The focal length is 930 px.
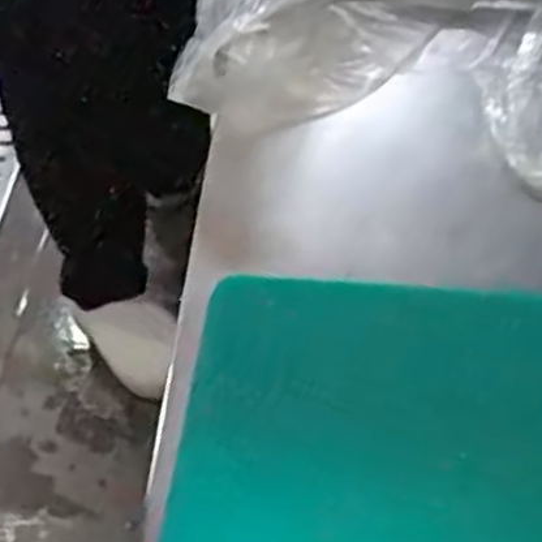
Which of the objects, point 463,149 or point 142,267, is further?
point 142,267

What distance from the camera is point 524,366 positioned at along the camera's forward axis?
36.2 cm

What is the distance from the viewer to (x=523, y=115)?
47.1 centimetres

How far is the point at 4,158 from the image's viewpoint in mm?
1713

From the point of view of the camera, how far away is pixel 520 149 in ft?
1.485

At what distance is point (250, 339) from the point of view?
38.0 cm

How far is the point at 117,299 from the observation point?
4.625ft

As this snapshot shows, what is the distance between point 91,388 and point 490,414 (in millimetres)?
1180

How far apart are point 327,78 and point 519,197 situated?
0.416 feet

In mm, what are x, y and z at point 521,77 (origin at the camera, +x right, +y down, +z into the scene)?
(132, -102, 489)

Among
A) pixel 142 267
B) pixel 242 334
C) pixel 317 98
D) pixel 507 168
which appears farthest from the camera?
pixel 142 267

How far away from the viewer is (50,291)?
1459mm

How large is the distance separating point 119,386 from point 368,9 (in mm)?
1033

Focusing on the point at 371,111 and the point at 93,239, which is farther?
the point at 93,239

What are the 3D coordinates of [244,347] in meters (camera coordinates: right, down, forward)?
(-0.011, 0.031, 0.379)

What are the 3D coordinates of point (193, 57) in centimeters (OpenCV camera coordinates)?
(-3.8, -10.4, 45.2)

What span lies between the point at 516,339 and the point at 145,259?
1.046 meters

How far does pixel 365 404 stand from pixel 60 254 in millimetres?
1125

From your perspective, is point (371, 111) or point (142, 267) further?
point (142, 267)

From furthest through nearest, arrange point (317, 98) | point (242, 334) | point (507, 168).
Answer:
point (317, 98), point (507, 168), point (242, 334)

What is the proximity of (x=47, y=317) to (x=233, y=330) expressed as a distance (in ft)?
3.752

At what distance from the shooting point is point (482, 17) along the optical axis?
20.50 inches

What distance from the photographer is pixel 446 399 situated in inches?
14.30
